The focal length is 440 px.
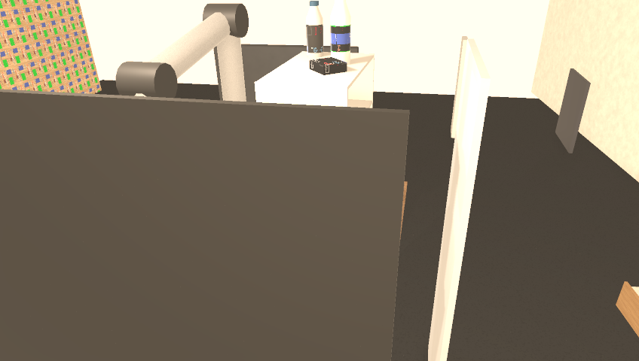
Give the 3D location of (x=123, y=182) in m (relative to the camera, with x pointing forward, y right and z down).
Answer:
(1.069, -0.474, 0.005)

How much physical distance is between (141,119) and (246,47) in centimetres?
181.1

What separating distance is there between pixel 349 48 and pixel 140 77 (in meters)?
0.600

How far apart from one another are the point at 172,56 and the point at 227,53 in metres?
0.276

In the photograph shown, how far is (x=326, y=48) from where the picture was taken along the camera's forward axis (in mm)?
2550

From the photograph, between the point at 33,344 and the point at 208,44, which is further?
the point at 33,344

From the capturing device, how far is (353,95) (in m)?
1.557

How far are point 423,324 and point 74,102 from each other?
184.9cm

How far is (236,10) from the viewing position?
4.393 feet

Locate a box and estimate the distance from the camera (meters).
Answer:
[328,65], 1.226 meters

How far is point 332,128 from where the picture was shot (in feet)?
2.884

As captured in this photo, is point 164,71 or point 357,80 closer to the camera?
point 164,71

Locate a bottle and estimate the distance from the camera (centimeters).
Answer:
(314,31), 140.6 centimeters

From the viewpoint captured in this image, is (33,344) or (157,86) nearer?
(157,86)

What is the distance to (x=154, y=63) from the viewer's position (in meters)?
1.092

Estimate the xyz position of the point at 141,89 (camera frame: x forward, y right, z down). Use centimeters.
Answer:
(107.7, -43.6, -22.4)

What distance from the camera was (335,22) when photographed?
1281 millimetres

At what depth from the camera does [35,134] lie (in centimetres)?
106.6

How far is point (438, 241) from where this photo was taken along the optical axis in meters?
2.839
